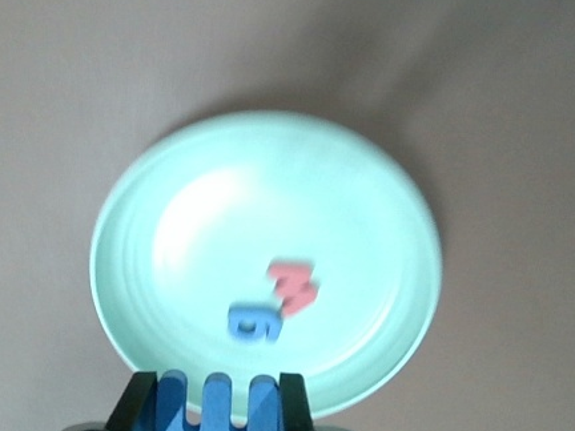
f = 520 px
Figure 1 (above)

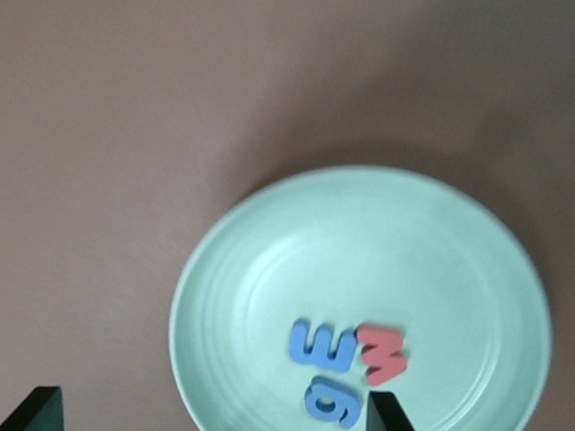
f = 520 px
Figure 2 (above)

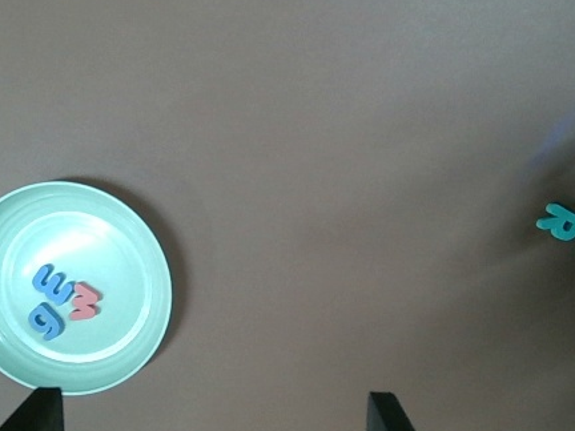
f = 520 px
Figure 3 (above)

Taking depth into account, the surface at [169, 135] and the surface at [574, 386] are 45.2 cm apart.
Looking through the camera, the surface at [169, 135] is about 46.5 cm away.
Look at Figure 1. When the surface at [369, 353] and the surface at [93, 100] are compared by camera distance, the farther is the surface at [369, 353].
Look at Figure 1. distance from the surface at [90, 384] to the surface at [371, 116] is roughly 26.2 cm
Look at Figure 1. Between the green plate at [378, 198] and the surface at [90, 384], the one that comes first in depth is the green plate at [378, 198].
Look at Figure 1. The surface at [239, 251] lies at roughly 30.8 cm from the camera.
